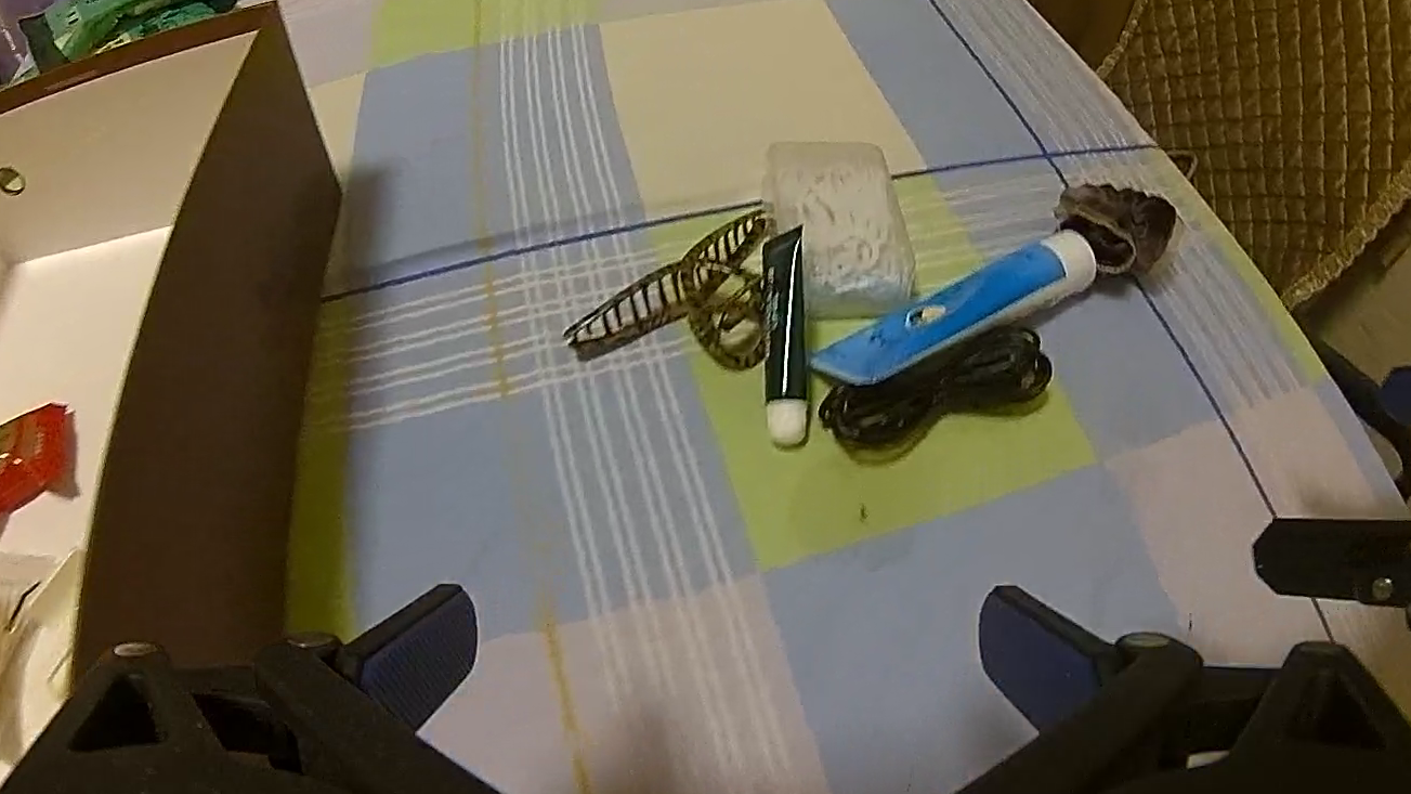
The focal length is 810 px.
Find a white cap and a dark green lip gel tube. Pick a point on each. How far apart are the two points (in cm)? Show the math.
White cap: at (788, 415), depth ≈ 29.6 cm
Dark green lip gel tube: at (783, 258), depth ≈ 30.8 cm
Difference across the image ≈ 6.0 cm
Depth difference = 30.8 - 29.6 = 1.2 cm
Straight-line distance = sqrt(difference across the image^2 + depth difference^2) = sqrt(6.0^2 + 1.2^2) = 6.1 cm
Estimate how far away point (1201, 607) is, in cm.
26.8
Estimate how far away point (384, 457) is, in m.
0.295
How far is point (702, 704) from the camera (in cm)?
25.0
